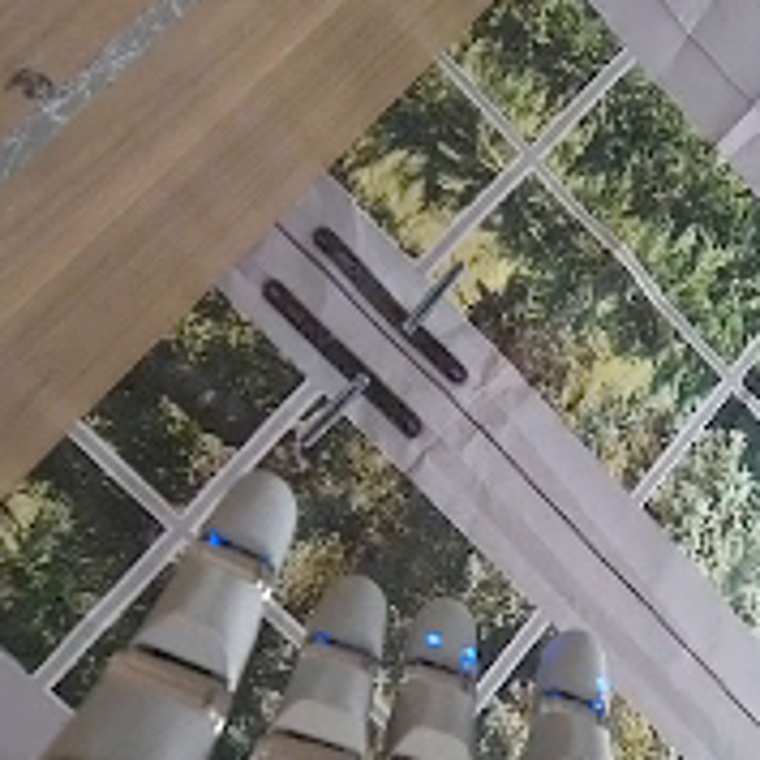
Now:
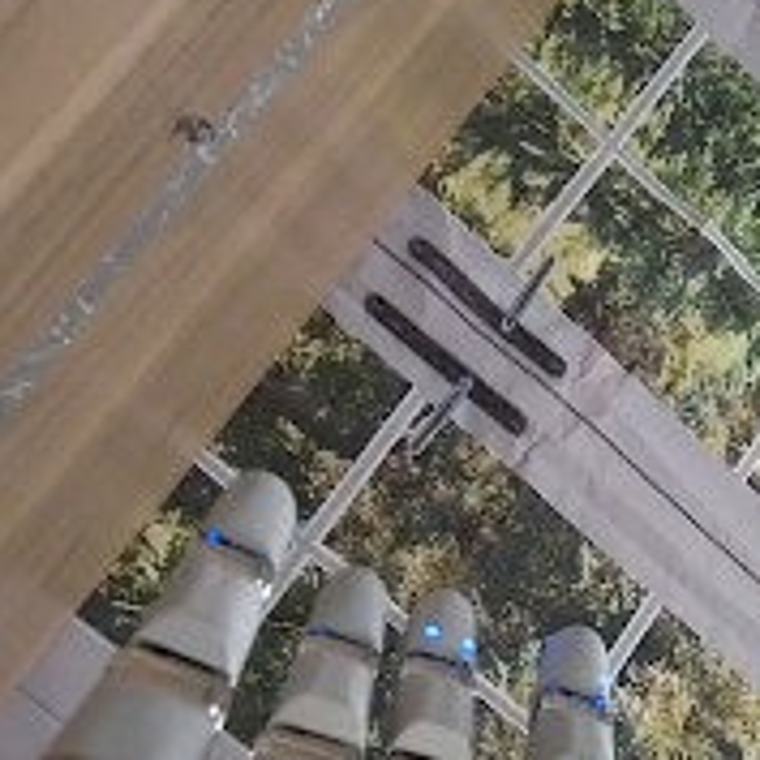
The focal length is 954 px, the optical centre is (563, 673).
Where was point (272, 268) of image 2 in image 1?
[154, 239]
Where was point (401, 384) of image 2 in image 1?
[294, 375]
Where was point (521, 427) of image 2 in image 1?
[417, 430]
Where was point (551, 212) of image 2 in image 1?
[464, 217]
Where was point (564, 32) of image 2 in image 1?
[491, 38]
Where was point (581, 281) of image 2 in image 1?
[489, 290]
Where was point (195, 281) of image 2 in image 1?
[52, 244]
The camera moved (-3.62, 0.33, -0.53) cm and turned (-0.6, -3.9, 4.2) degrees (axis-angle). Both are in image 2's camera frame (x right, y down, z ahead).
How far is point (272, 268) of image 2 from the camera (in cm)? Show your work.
In image 1: (154, 239)
Lens distortion: small, but non-square pixels can throw off triangulation
Depth by eye ≈ 48.5 cm
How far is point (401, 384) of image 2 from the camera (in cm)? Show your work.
In image 1: (294, 375)
Lens distortion: small, but non-square pixels can throw off triangulation
Depth by eye ≈ 61.8 cm
